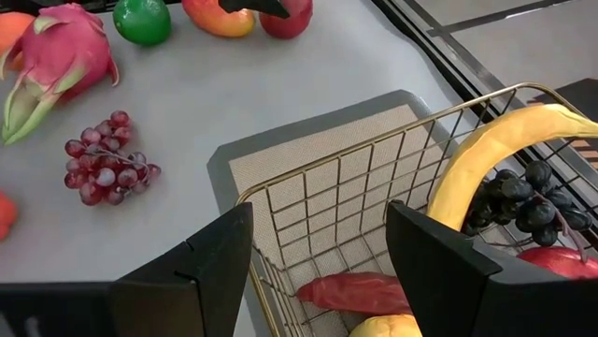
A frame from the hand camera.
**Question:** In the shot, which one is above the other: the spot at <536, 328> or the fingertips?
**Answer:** the fingertips

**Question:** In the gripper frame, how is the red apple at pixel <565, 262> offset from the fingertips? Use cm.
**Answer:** right: 19.3 centimetres, down: 9.3 centimetres, forward: 9.3 centimetres

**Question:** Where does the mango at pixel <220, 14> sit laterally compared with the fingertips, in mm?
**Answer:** left: 121 millimetres

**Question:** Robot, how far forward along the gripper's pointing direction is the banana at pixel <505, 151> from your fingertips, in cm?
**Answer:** roughly 13.9 centimetres

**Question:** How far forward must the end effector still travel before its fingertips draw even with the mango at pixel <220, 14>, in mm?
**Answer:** roughly 381 millimetres

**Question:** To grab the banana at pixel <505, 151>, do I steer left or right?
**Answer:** right

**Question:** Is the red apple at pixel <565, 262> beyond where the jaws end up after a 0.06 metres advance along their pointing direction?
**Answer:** yes

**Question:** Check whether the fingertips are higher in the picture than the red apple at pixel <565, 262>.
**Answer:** yes

